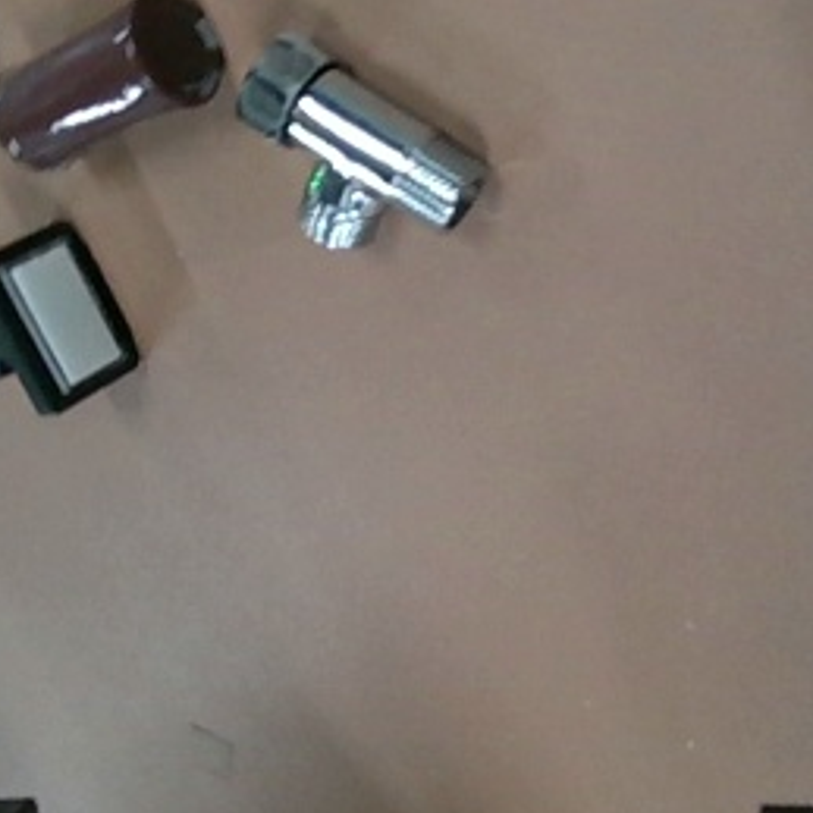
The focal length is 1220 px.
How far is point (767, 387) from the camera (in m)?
0.28
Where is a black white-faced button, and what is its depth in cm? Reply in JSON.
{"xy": [45, 324], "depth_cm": 35.3}
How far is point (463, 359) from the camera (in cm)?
31.8
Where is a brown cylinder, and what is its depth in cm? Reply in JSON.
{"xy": [105, 76], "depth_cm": 29.2}
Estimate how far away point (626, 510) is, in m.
0.32
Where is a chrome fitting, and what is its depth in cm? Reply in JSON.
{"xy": [375, 152], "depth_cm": 27.8}
